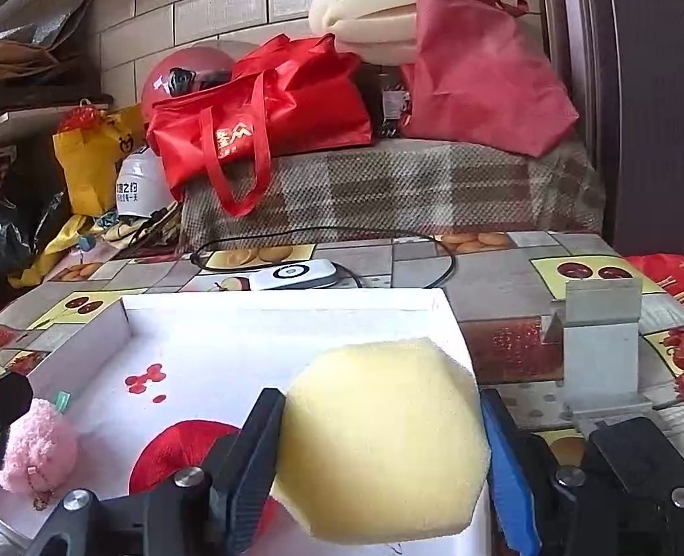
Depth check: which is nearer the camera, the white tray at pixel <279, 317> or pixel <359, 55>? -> the white tray at pixel <279, 317>
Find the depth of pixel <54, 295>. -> 50.7 cm
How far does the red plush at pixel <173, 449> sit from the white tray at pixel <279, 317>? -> 17.4 cm
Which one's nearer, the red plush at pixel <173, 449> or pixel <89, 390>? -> the red plush at pixel <173, 449>
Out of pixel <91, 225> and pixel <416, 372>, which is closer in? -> pixel <416, 372>
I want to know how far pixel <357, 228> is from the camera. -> 64.4 cm
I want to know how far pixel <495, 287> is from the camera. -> 37.7 cm
